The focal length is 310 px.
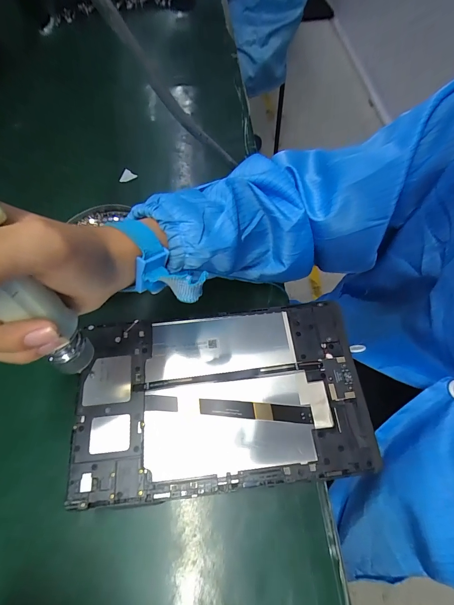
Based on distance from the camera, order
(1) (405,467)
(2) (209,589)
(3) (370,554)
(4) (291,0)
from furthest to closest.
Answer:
(4) (291,0)
(3) (370,554)
(1) (405,467)
(2) (209,589)

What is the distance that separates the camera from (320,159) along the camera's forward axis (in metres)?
0.314

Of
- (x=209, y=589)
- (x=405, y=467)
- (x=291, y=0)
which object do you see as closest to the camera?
(x=209, y=589)

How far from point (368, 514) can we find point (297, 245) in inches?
11.10

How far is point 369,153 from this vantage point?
26.7 centimetres

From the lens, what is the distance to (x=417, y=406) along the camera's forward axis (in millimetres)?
277

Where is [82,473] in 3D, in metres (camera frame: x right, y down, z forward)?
(-0.114, 0.135, 0.248)

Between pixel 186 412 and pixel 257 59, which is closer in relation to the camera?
pixel 186 412

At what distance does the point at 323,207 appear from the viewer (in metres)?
0.284

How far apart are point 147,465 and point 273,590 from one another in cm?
13.2

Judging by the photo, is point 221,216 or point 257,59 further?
point 257,59

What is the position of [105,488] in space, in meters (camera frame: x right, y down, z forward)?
(-0.094, 0.144, 0.243)

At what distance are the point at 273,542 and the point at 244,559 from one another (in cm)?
2.6

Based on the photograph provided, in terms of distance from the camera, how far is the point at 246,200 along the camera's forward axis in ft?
0.902

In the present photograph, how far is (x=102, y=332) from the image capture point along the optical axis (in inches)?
11.68

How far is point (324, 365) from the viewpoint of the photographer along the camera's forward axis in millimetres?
284

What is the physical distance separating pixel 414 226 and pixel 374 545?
12.91 inches

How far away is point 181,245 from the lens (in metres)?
0.223

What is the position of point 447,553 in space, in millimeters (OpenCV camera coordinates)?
(161, 183, 230)

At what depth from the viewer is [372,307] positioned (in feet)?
1.510

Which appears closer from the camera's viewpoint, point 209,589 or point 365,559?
point 209,589

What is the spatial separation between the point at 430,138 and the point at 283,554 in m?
0.340

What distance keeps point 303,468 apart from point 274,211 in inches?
8.26
